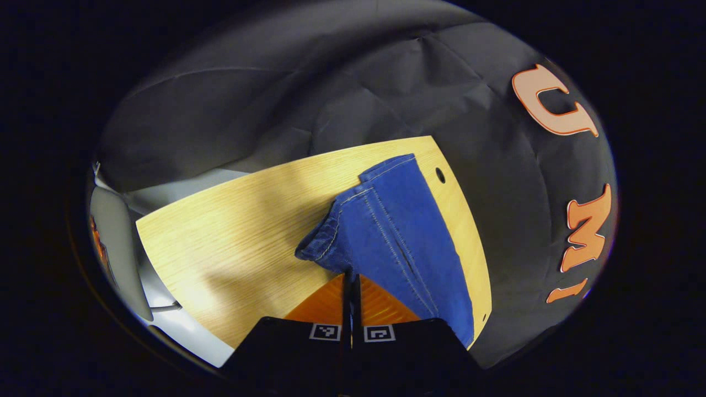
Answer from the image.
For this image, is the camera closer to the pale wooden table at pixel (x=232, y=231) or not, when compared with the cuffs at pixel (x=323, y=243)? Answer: Yep.
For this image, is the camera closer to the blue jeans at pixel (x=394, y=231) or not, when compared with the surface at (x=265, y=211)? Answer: Nope.
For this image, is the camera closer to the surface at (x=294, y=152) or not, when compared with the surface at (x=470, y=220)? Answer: Nope.
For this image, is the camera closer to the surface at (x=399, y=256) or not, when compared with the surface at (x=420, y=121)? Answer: Yep.
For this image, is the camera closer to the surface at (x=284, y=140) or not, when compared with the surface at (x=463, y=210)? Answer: Nope.
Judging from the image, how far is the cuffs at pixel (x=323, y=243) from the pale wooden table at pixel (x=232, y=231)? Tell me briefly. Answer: roughly 9.9 centimetres
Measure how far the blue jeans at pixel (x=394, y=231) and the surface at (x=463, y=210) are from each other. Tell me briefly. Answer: The distance is about 45.7 centimetres.
